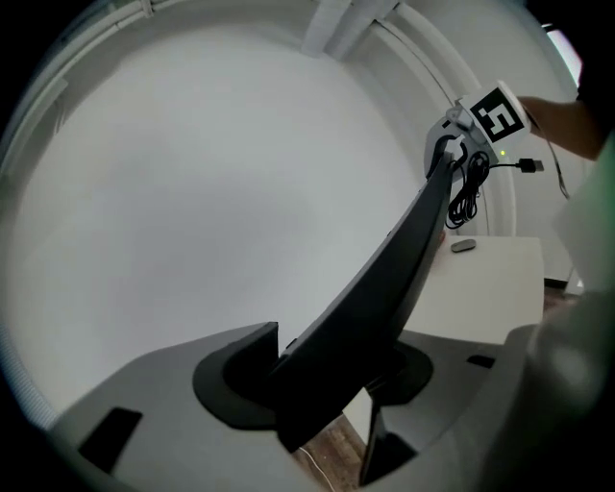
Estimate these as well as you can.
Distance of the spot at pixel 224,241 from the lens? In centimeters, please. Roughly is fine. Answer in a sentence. The spot at pixel 224,241 lies at roughly 44 centimeters from the camera.
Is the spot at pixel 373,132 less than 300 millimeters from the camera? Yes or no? No
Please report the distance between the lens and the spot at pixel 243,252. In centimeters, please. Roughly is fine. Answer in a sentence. In this image, the depth of the spot at pixel 243,252 is roughly 46 centimeters.
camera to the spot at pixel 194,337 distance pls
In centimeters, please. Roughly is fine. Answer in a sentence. The distance from the camera to the spot at pixel 194,337 is 40 centimeters.
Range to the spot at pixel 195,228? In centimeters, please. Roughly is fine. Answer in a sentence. From where the picture was taken, the spot at pixel 195,228 is about 40 centimeters away.
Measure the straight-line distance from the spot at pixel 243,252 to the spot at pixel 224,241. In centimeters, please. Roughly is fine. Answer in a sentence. The direct distance between the spot at pixel 243,252 and the spot at pixel 224,241 works out to 7 centimeters.
